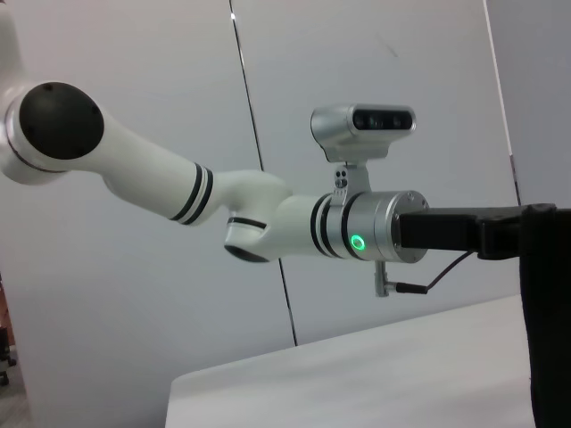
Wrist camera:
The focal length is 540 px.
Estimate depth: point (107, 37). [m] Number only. 0.785
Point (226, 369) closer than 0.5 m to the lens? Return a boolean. false
